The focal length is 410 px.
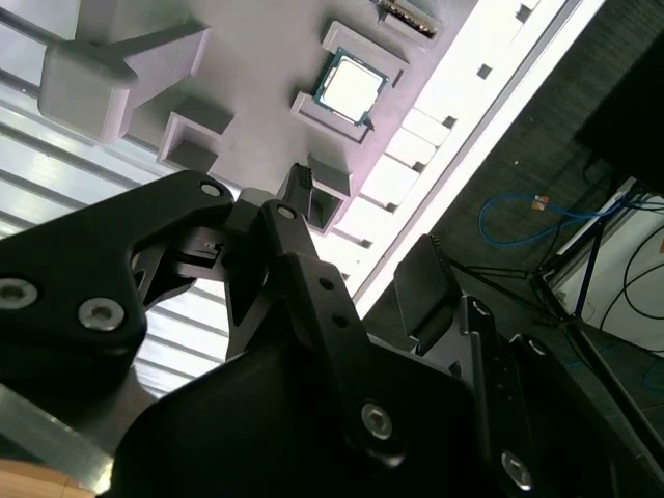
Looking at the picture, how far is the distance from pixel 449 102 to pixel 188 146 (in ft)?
0.622

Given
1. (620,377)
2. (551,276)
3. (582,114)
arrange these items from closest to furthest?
(582,114) < (551,276) < (620,377)

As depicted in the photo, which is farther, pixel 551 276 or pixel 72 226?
pixel 551 276

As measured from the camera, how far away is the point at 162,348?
42.5cm

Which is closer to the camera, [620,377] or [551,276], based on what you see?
[551,276]

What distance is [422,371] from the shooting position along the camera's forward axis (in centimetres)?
8.9

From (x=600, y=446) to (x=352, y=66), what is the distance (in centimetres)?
23.8

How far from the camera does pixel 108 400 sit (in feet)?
0.203

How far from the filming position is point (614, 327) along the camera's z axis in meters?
1.383

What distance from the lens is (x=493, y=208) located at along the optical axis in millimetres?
1295

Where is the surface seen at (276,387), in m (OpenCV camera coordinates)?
(-0.009, 0.024, 0.071)

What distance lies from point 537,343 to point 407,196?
0.742ft

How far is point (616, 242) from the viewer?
1.192 meters

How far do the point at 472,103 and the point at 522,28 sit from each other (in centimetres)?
5.4

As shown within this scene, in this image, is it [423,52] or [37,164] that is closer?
[423,52]

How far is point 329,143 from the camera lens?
0.302m

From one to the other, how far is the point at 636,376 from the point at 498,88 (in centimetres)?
194.6

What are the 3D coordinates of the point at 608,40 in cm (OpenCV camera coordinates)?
(70.0, -52.0, 102.5)

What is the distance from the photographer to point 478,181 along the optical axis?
4.084ft

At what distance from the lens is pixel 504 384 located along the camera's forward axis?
3.49 inches

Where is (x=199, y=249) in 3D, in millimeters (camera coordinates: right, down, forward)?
(-33, 1, 104)

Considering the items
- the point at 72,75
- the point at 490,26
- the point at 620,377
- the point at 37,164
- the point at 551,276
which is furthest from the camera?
the point at 620,377

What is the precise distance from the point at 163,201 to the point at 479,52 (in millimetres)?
258
